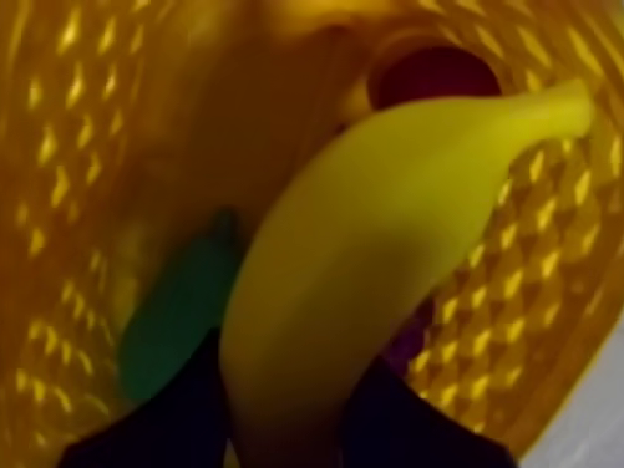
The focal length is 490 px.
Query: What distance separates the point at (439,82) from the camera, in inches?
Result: 6.3 inches
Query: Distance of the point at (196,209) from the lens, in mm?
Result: 189 millimetres
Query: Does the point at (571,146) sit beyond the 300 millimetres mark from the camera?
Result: no
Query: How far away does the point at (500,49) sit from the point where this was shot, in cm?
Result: 14.6 centimetres
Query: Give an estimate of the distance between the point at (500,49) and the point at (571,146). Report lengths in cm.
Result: 4.2 centimetres
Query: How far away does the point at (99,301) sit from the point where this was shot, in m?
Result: 0.176 metres
